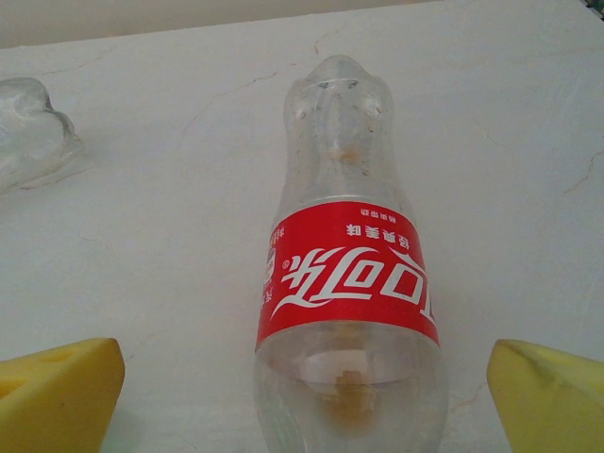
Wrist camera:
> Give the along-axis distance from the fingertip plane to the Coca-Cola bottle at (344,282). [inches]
Roughly 0.9 in ahead of the tips.
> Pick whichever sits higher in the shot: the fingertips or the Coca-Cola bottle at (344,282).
In the shot, the Coca-Cola bottle at (344,282) appears higher than the fingertips.
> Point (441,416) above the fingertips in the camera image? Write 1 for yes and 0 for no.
0.
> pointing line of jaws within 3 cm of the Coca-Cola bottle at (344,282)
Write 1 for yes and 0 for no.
1
